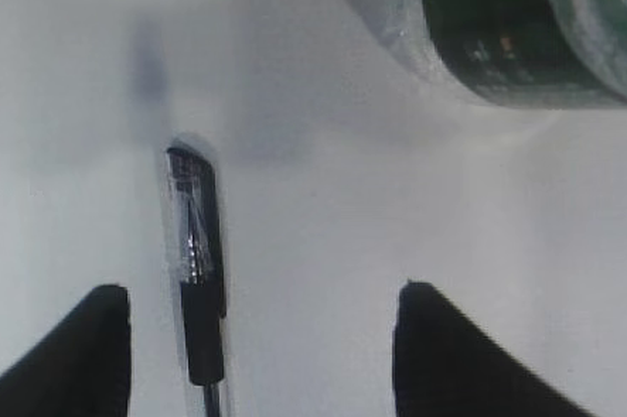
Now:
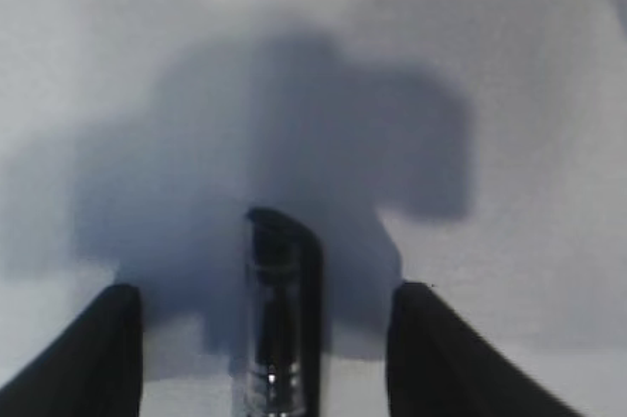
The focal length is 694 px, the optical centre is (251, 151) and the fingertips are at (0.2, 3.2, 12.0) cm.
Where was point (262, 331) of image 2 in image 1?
[184, 221]
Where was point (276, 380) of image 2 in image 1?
[194, 252]
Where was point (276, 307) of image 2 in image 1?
[189, 202]
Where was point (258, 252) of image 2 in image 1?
[174, 170]
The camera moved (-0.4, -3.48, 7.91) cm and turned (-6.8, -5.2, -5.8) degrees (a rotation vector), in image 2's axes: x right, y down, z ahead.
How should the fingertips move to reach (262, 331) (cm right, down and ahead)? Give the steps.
Same point in image 1: (184, 221)
Lens distortion: small
Without the rotation = (184, 221) rotated by (6.8, 5.2, 5.8) degrees = (245, 134)
Disparity in y = 134 - 331 = -197 px
Pixels from centre = 134 - 151 = -17 px
Depth = (focal length * move down - pixels from centre * move ahead) / disparity = (694 * (-3.48) - (-17) * 7.91) / (-197) = (-2415.12 - (-134.47)) / (-197) = -2280.65 / (-197) = 11.6 cm
Right of the camera = (x - centre x) * depth / focal length = (262 - 251) * 11.6 / 694 = 0.2 cm
Down from the camera = (y - centre y) * depth / focal length = (331 - 151) * 11.6 / 694 = 3.0 cm
Offset = (right, down, depth) - fingertips = (0.2, 3.0, 11.6) - (0.2, 3.2, 12.0) = (0.0, -0.2, -0.4) cm
Would the fingertips close on that exact spot? yes
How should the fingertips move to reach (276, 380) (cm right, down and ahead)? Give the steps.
Same point in image 1: (194, 252)
Lens distortion: small
Without the rotation = (194, 252) rotated by (6.8, 5.2, 5.8) degrees = (252, 166)
Disparity in y = 166 - 380 = -214 px
Pixels from centre = 166 - 151 = 15 px
Depth = (focal length * move down - pixels from centre * move ahead) / disparity = (694 * (-3.48) - 15 * 7.91) / (-214) = (-2415.12 - 118.65) / (-214) = -2533.77 / (-214) = 11.8 cm
Right of the camera = (x - centre x) * depth / focal length = (276 - 251) * 11.8 / 694 = 0.4 cm
Down from the camera = (y - centre y) * depth / focal length = (380 - 151) * 11.8 / 694 = 3.9 cm
Offset = (right, down, depth) - fingertips = (0.4, 3.9, 11.8) - (0.2, 3.2, 12.0) = (0.2, 0.7, -0.2) cm
Would the fingertips close on that exact spot? yes
